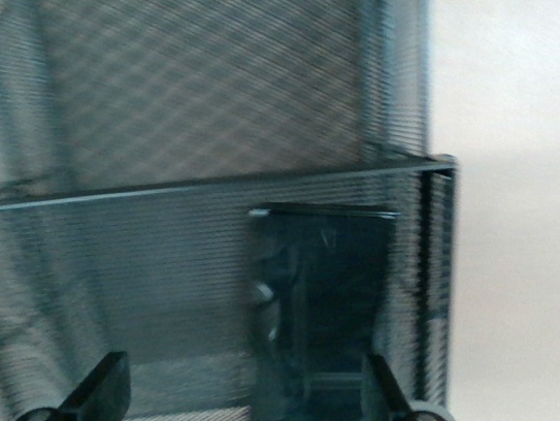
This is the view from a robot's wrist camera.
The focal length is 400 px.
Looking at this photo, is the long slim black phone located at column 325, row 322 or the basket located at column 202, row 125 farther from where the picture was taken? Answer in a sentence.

Seen from the camera, of the long slim black phone located at column 325, row 322 and the basket located at column 202, row 125 the further one is the basket.

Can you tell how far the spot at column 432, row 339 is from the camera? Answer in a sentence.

The picture puts the spot at column 432, row 339 at a depth of 0.22 m.

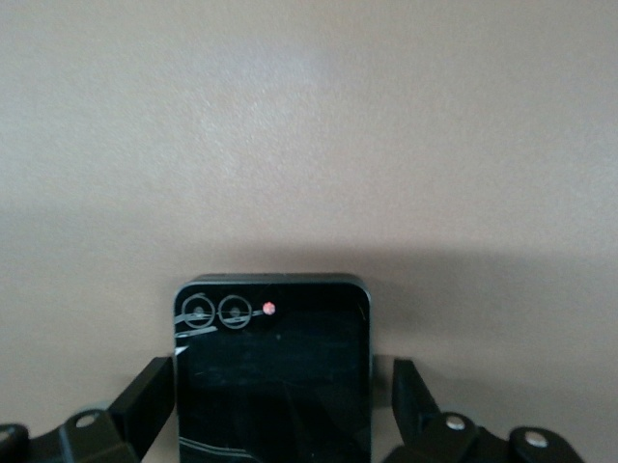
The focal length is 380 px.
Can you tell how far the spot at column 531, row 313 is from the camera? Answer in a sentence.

The picture puts the spot at column 531, row 313 at a depth of 0.14 m.

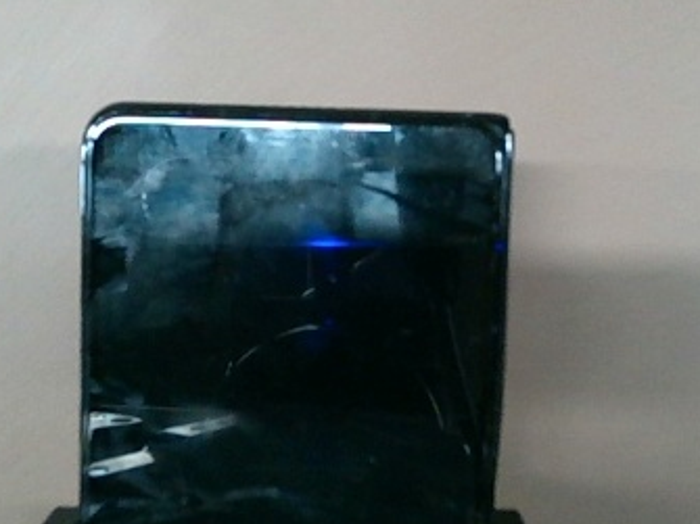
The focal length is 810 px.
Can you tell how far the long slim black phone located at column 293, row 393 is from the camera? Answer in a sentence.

The picture puts the long slim black phone located at column 293, row 393 at a depth of 0.14 m.

